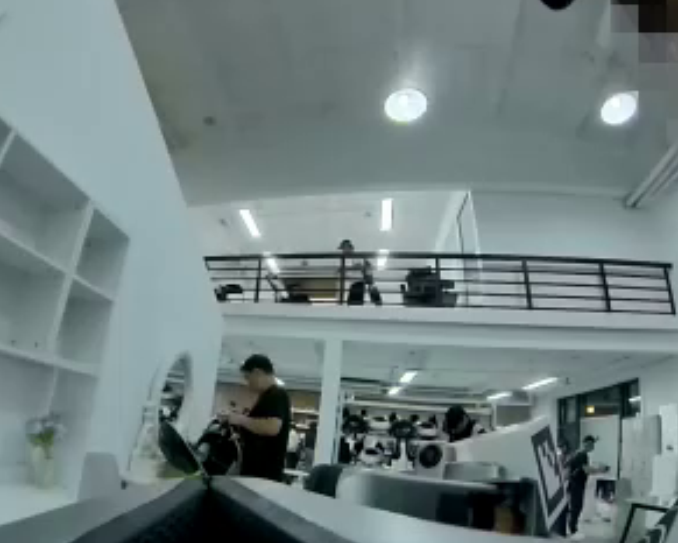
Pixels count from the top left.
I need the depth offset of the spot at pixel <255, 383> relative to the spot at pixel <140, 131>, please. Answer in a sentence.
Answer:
Depth-wise, the spot at pixel <255, 383> exceeds the spot at pixel <140, 131> by 1.8 feet.
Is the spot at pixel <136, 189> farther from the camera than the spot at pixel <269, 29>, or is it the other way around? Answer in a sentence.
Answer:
Comparing the spot at pixel <136, 189> with the spot at pixel <269, 29>, the object at greater depth is the spot at pixel <269, 29>.
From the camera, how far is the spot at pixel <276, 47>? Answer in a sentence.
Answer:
The camera's distance to the spot at pixel <276, 47> comes out to 15.6 feet.
